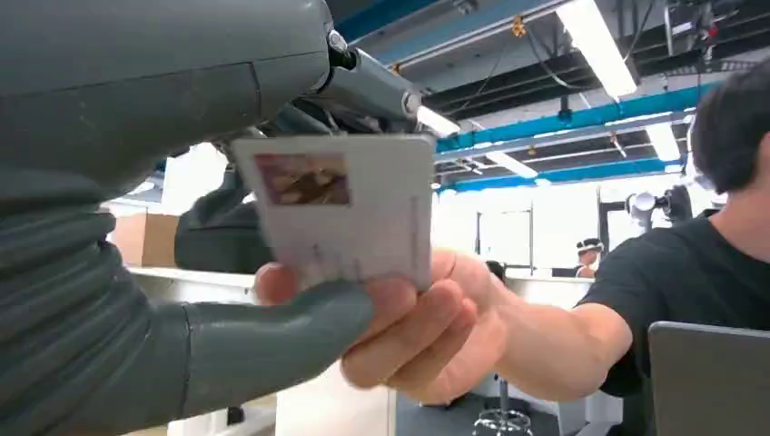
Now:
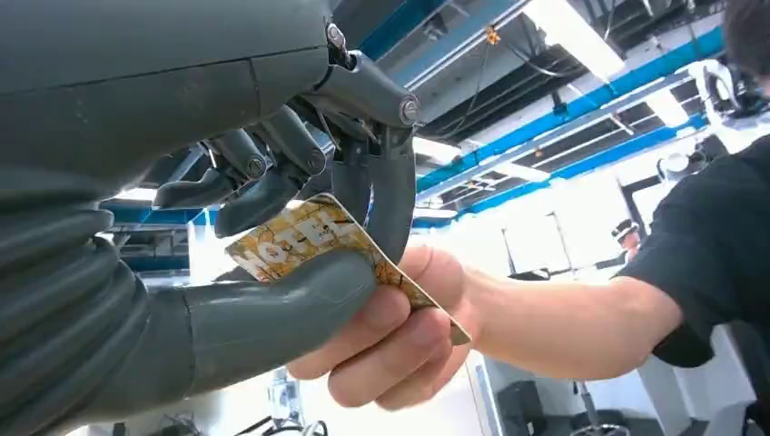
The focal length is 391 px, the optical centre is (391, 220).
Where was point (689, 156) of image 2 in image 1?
[657, 199]
